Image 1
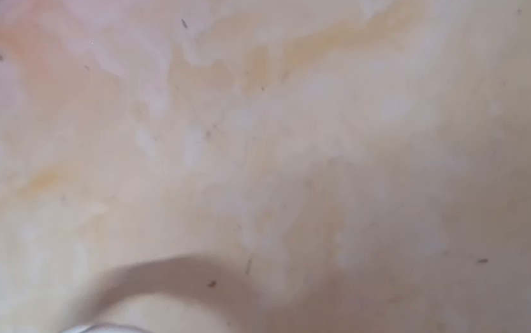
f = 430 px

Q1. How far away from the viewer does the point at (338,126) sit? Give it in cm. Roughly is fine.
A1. 13

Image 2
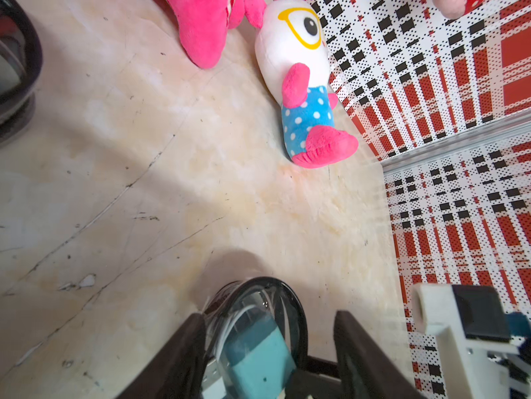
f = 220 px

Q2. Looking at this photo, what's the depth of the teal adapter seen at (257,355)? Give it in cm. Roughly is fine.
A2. 15

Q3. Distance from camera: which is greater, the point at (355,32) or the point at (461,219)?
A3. point at (461,219)

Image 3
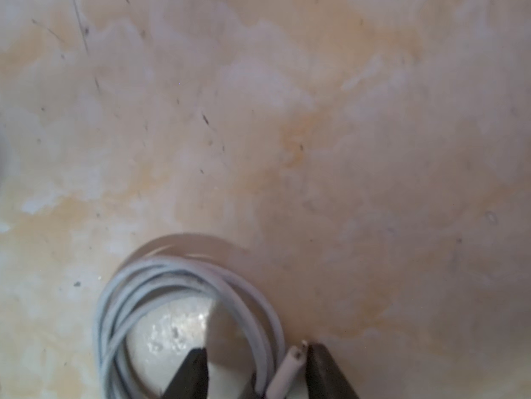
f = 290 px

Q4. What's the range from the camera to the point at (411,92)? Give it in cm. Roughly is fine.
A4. 9

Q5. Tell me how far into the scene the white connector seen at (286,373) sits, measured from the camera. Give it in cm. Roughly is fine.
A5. 9

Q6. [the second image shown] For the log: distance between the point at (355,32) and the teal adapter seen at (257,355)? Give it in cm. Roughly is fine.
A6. 58

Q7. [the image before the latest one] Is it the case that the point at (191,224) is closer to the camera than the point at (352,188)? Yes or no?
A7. Yes

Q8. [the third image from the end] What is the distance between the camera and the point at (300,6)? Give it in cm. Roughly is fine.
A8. 14

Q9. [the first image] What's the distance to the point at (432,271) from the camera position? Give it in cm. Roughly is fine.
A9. 11

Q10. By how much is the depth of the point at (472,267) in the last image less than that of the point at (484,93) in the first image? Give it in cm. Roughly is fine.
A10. 3

